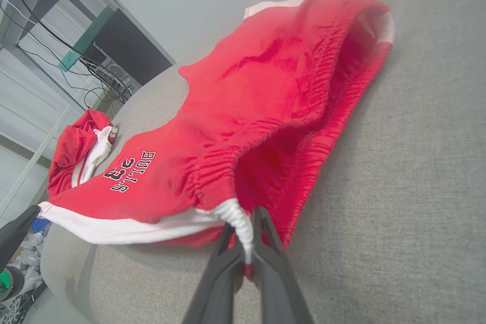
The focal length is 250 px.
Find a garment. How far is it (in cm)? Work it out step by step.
Pixel: (86, 139)
Edge pixels: (57, 140), (94, 168)
Span in the image = √((94 - 57)² + (168 - 140)²) = 46 px
True span ≈ 7.2 cm
Depth = focal length · true span / span in the image = 250 · 7.2 / 46 = 39.1 cm
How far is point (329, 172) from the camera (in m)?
0.152
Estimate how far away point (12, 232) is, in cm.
25.3
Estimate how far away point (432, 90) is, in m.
0.137
